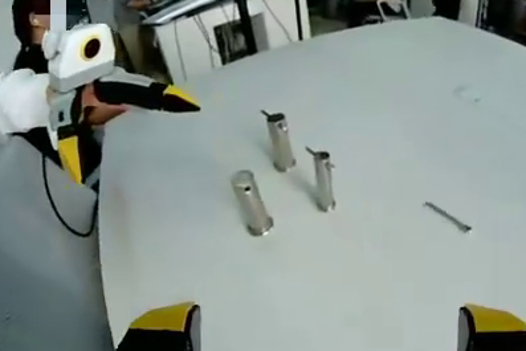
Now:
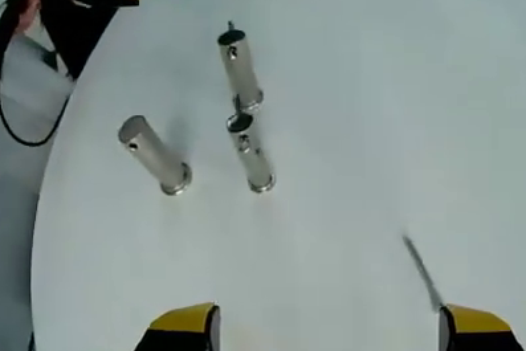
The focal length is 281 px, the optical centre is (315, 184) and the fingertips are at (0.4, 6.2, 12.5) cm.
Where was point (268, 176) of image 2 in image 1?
[331, 199]
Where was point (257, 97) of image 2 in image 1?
[292, 162]
